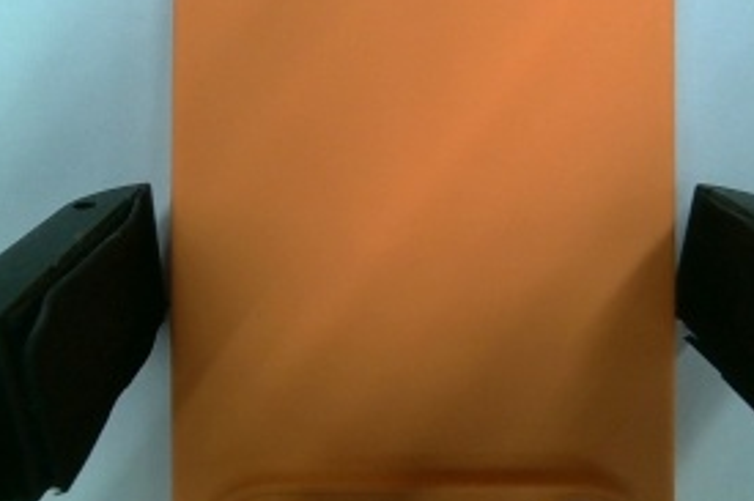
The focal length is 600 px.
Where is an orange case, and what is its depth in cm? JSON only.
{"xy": [423, 193], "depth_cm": 8.1}
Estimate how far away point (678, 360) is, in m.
0.10
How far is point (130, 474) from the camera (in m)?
0.10
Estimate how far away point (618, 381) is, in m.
0.08
